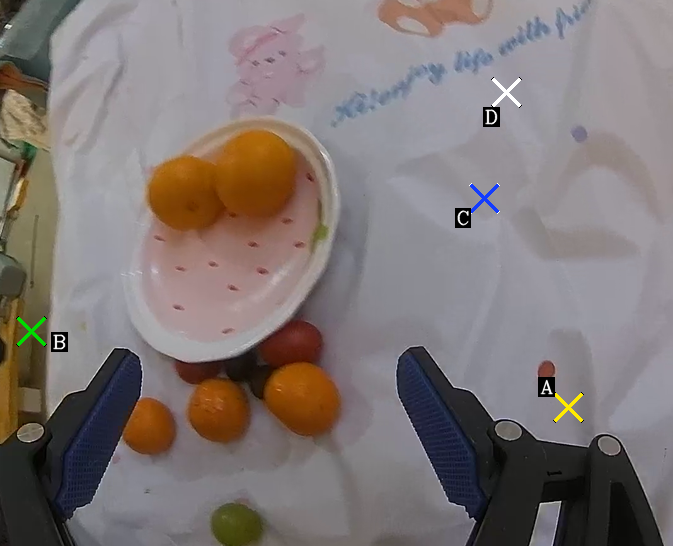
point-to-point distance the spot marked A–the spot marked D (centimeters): 19.2
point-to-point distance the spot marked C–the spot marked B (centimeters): 180.6
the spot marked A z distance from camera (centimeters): 15.6
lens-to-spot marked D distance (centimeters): 22.2
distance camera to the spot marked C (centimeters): 21.4
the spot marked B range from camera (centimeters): 130.7
